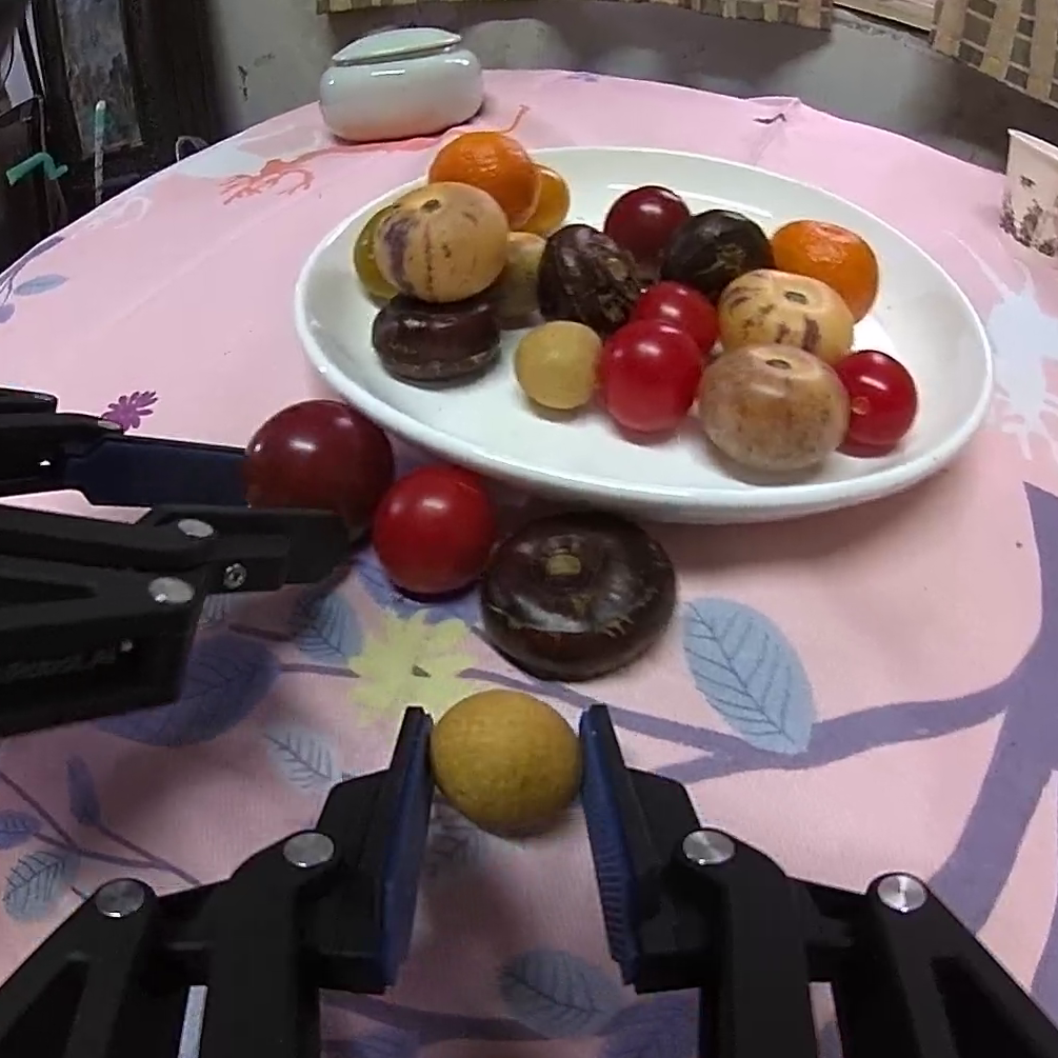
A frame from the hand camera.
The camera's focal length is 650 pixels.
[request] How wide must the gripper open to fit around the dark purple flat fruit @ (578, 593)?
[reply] ~43 mm
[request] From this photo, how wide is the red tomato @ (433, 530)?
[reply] ~29 mm
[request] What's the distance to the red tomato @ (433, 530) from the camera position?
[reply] ~147 mm
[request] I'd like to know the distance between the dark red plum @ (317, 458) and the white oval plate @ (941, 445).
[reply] ~161 mm
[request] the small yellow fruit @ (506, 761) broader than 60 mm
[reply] no
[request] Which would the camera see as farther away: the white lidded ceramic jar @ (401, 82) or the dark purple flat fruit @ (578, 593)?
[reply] the white lidded ceramic jar
